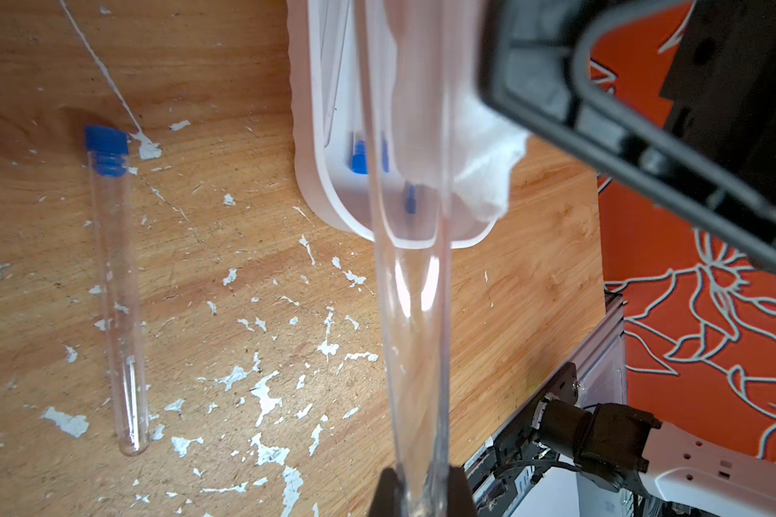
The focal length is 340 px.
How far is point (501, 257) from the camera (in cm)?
39.9
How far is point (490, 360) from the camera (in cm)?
40.3
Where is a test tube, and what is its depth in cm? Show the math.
Position in the image: (105, 140)
Opposite edges: (105, 127), (130, 455)
Size in pixels = √((130 − 105)² + (455 − 127)²) = 329 px
Physical size ≈ 15.9 cm
Distance from the camera = focal length × physical size / size in pixels = 340 × 15.9 / 329 = 16.4 cm
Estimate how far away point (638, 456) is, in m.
0.384
